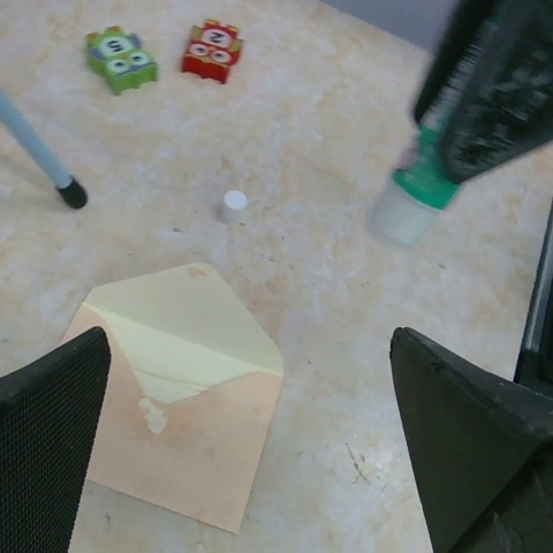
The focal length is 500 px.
depth from camera for the envelope
Tell me briefly.

Somewhere near 36.7 cm.

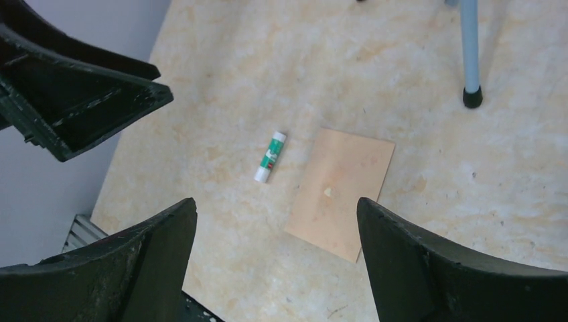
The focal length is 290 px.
depth from camera for the small white cap at pixel column 261, row 176
Tell me briefly.

Somewhere near 45.0 cm.

